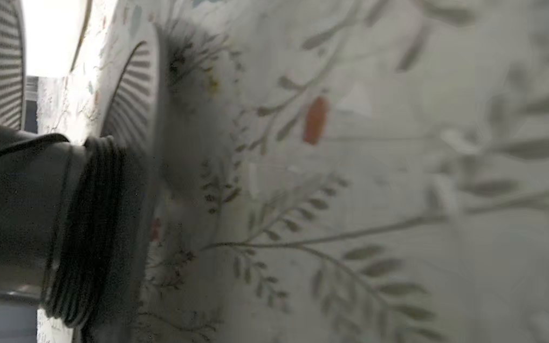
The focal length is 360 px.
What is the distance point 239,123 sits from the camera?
12.1 cm

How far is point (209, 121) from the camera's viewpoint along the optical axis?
0.136m

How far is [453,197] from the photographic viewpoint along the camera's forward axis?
7.2 cm

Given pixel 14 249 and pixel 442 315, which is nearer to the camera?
pixel 442 315

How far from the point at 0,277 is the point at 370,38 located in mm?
144

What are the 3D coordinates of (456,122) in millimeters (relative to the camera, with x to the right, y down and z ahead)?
(28, -7, 74)

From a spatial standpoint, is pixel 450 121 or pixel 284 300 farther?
pixel 284 300

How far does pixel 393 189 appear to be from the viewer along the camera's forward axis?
0.080 meters

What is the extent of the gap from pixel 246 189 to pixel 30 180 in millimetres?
88

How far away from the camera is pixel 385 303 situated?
0.078m

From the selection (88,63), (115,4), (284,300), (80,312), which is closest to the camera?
(284,300)

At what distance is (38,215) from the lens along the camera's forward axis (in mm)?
124

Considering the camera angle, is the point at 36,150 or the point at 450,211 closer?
the point at 450,211

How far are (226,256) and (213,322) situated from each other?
0.023 m

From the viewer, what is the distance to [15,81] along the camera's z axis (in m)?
0.160

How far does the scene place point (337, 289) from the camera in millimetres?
87

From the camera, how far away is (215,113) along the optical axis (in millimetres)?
133

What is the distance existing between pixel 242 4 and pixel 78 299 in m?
0.120

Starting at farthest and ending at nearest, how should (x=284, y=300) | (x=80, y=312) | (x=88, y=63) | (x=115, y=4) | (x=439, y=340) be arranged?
(x=88, y=63)
(x=115, y=4)
(x=80, y=312)
(x=284, y=300)
(x=439, y=340)

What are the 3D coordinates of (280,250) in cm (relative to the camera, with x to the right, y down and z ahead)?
(0.1, 2.0, 10.1)

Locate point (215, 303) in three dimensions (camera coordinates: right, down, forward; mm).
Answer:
(-20, 42, 121)

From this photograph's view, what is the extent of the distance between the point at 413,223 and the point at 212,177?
0.072 m
